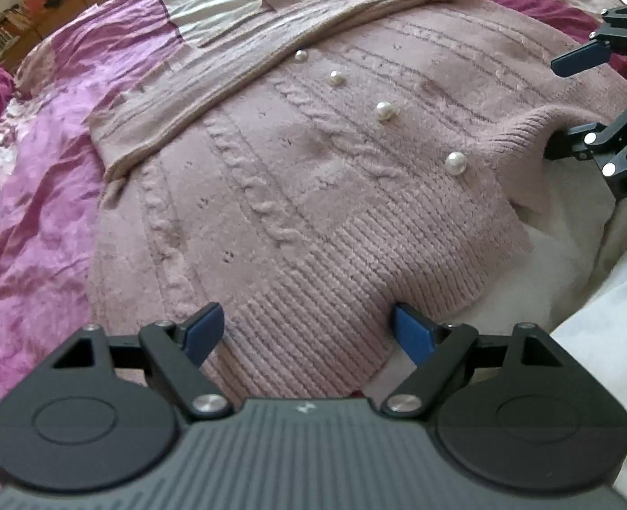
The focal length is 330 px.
### How far back from the point at <375, 264> is the point at <410, 103> along the optical axis?
4.3 cm, approximately.

### How far back from the point at <454, 81> is the point at <143, 189> along the optical axis?
3.4 cm, approximately.

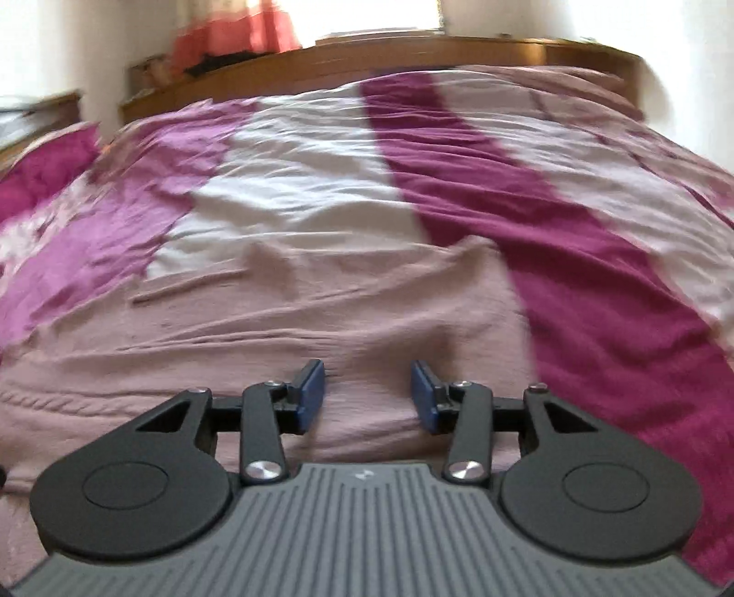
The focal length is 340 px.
### How far back from the point at <188, 149> is the point at <282, 111> along the optical axis?
10.6 cm, approximately.

### How far back from the point at <645, 426> is the point at <245, 186> along the optical axis?
32.1 cm, approximately.

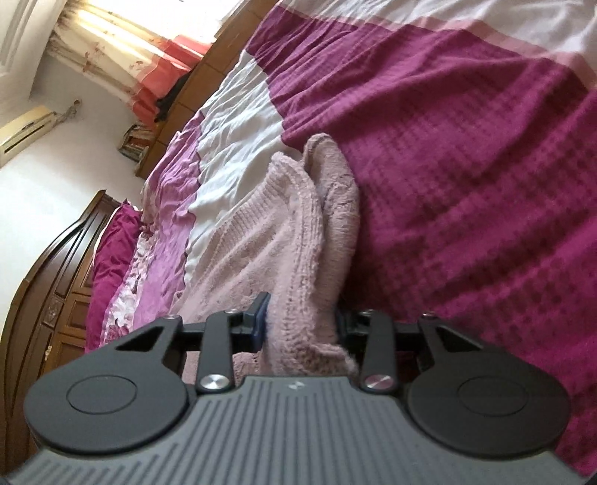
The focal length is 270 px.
### How far back from the point at <238, 429> is the point at <106, 230> along the optical axis?
112.8 cm, approximately.

### How far back from the point at <183, 163> is the point at <90, 227> along the optical axis?
72.5 cm, approximately.

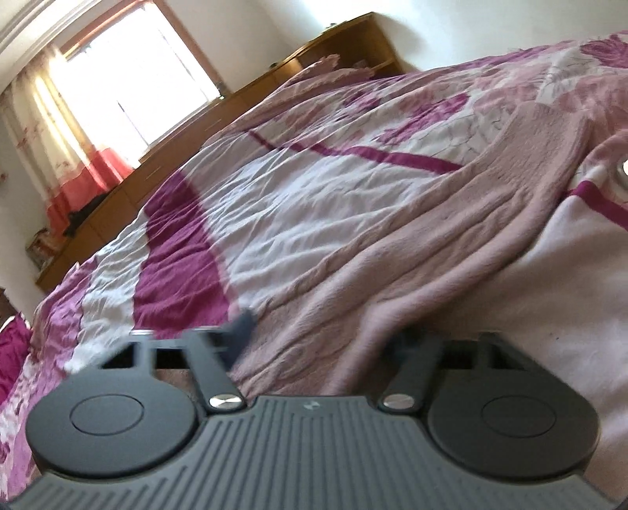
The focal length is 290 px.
### How far back from the point at <505, 297> is the point at <530, 138> along the optical axis?
4.6 cm, approximately.

### How far back from the point at <499, 201> is the point at <185, 139> along the optical axis?
177.9 cm, approximately.

